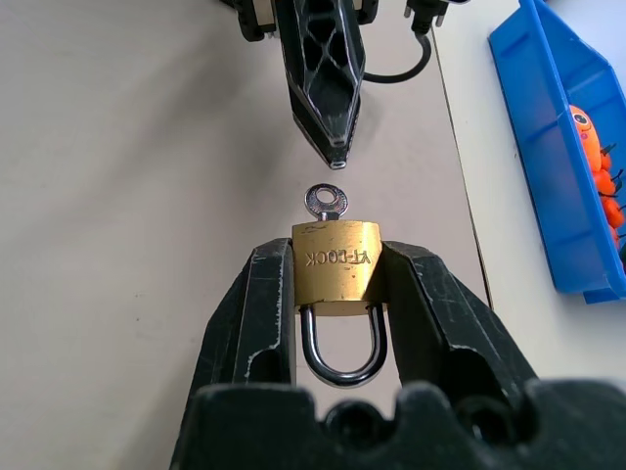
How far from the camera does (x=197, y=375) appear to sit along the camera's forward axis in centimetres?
6.3

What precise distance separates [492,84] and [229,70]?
354 millimetres

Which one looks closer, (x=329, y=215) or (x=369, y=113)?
(x=329, y=215)

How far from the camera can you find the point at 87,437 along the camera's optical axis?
0.13 meters

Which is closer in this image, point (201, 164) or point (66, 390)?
point (66, 390)

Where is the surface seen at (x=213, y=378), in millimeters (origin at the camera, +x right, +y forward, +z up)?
(-16, 62, -24)

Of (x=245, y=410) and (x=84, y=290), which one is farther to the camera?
(x=84, y=290)

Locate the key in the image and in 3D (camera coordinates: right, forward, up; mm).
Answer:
(327, 204), at (4, 116, 8)

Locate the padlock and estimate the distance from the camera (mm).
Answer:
(335, 267), 95 mm

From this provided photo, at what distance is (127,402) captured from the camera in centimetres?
14.4

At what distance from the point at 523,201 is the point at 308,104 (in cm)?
33.7

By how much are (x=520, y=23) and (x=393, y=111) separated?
24.6 cm

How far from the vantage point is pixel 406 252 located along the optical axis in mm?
93

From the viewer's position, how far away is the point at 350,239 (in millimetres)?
99

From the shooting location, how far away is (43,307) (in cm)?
14.0

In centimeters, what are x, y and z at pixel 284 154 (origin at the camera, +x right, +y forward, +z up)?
(-1.7, 23.5, 4.5)

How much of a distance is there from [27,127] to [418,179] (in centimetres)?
24.4

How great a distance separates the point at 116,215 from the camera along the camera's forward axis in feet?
0.55

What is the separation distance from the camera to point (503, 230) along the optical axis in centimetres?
34.6
